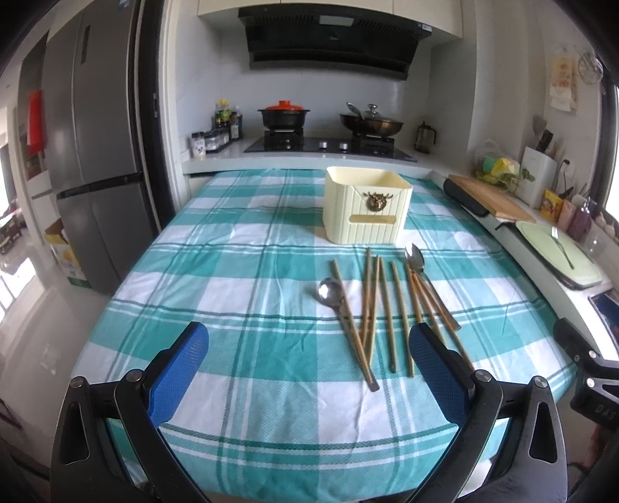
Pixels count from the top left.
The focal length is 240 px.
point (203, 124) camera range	37.7 inches
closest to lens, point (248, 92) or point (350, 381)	Point (350, 381)
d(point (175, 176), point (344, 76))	41.4 inches
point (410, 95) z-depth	43.5 inches
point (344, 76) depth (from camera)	42.1 inches
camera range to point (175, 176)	31.0 inches
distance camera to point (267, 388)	9.1 inches
